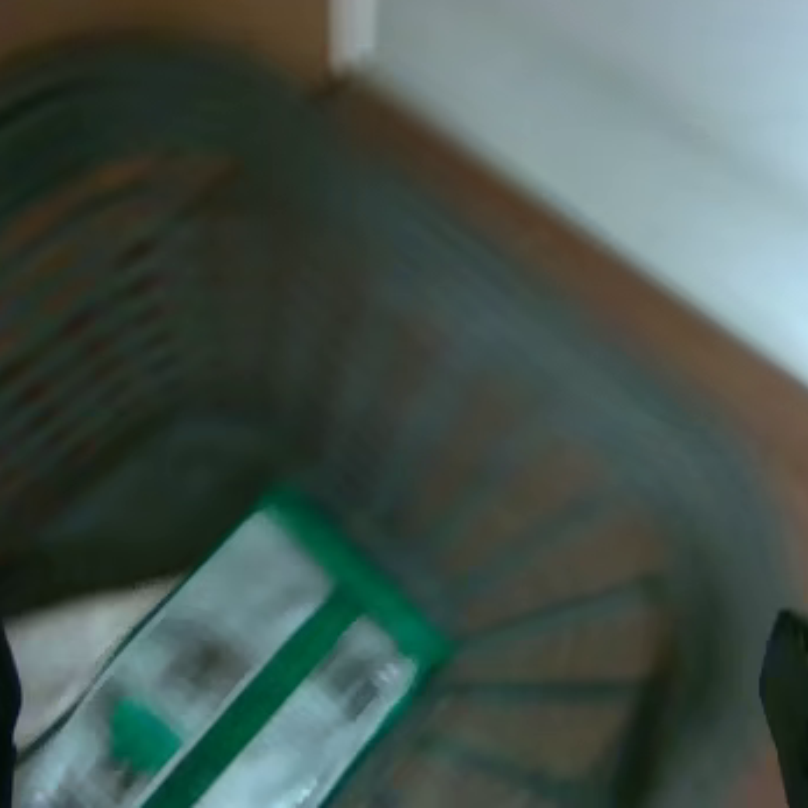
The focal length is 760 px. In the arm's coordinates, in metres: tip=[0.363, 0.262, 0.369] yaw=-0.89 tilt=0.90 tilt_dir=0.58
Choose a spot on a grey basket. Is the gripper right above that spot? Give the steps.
Grey basket: at (110, 308)
Going straight down, the gripper lands at: (311, 718)
Error right in the picture: about -0.100 m
Error up in the picture: about 0.158 m
Picture right, in the arm's axes = (cos(yaw), sin(yaw)) = (cos(-0.89), sin(-0.89)) = (0.629, -0.777)
Picture up, in the arm's axes = (-sin(yaw), cos(yaw)) = (0.777, 0.629)
Move = error right * picture right + error up * picture up = -0.100 * (0.629, -0.777) + 0.158 * (0.777, 0.629) = (0.060, 0.177) m
New position = tip + move = (0.363, 0.262) + (0.060, 0.177) = (0.423, 0.439) m
Distance to move = sqrt(0.060^2 + 0.177^2) = 0.187 m
Lined up (within 0.02 m)? 0.187 >= 0.02, so no
